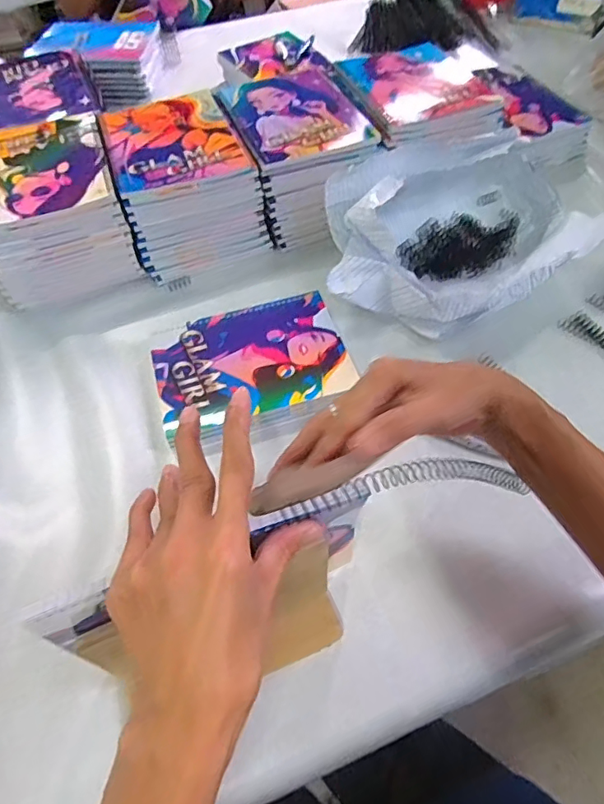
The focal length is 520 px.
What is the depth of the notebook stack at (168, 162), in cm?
65.2
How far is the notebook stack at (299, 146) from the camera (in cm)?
68.0
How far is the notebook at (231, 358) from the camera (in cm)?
53.8
